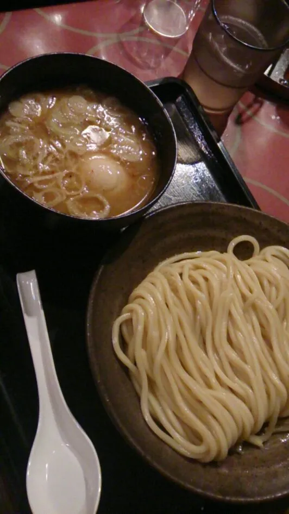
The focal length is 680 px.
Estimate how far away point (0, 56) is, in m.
0.584
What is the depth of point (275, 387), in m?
0.463
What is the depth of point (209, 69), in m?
0.592
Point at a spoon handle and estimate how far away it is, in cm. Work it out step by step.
Location: (39, 342)
Edge pixels: (26, 272), (52, 412)
Size in pixels = √((52 - 26)² + (412 - 272)²) = 142 px
Physical size ≈ 9.3 cm
Depth = focal length · physical size / size in pixels = 680 · 9.3 / 142 = 44.5 cm
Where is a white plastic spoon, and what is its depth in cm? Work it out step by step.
Location: (56, 428)
Edge pixels: (26, 274), (70, 513)
Size in pixels = √((70 - 26)² + (513 - 274)²) = 243 px
Physical size ≈ 14.9 cm
Depth = focal length · physical size / size in pixels = 680 · 14.9 / 243 = 41.7 cm
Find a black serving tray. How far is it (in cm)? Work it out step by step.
Location: (199, 152)
Edge pixels: (166, 78), (219, 201)
Size in pixels = √((219 - 166)² + (201 - 78)²) = 134 px
Physical size ≈ 11.2 cm
Depth = focal length · physical size / size in pixels = 680 · 11.2 / 134 = 56.8 cm
